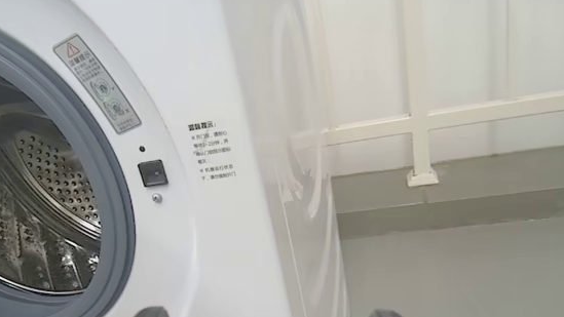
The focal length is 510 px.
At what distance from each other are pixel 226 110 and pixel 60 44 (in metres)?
0.144

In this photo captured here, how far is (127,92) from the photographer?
419 mm

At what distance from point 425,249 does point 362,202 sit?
205 mm

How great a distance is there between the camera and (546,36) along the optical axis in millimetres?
1280

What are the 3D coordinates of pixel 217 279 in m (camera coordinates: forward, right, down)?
(0.441, -0.059, 0.107)

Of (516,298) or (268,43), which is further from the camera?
(516,298)

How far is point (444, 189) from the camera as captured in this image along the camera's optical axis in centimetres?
126.5

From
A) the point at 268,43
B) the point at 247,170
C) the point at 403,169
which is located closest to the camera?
the point at 247,170

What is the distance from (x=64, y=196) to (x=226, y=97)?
0.572 metres

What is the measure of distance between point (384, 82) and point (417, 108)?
10.6cm

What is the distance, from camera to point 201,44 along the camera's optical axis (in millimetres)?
382

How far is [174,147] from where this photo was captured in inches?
16.68

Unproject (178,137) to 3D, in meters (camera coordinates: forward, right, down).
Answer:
(0.405, -0.081, -0.015)

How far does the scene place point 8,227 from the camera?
76.4 cm

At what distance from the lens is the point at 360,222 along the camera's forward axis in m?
1.253

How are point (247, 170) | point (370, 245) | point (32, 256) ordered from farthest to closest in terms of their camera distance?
point (370, 245), point (32, 256), point (247, 170)

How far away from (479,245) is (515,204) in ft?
0.445

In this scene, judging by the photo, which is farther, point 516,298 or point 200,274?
point 516,298

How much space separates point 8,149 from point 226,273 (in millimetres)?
585

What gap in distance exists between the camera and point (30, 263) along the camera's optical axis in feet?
2.417

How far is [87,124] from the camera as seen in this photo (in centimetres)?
43.3

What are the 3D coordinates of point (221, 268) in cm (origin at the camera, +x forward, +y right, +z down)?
(43.6, -5.4, 9.5)

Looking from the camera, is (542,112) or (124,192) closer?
(124,192)
